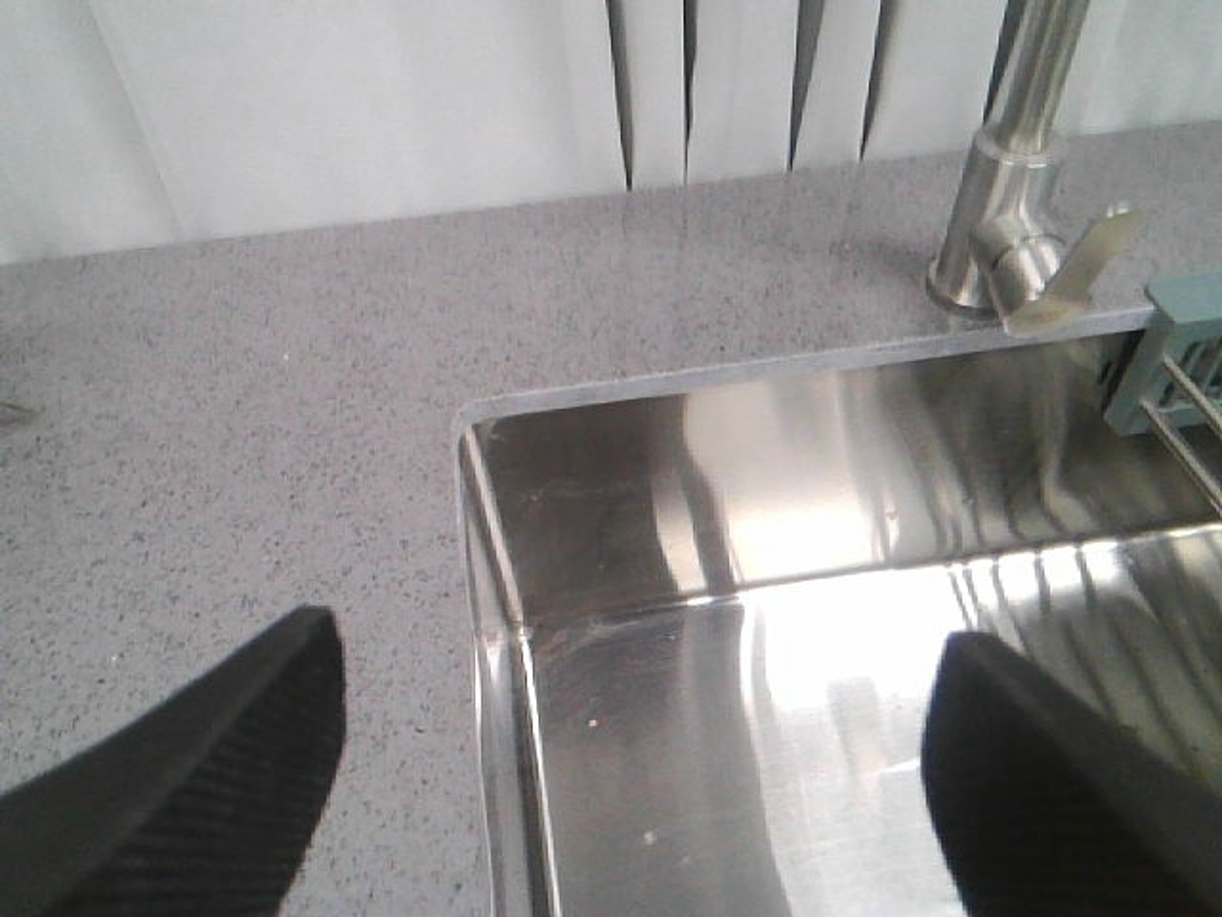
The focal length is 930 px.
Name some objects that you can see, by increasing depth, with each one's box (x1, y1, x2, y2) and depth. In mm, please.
- metal faucet: [926, 0, 1144, 336], 453 mm
- stainless steel sink: [460, 338, 1222, 917], 591 mm

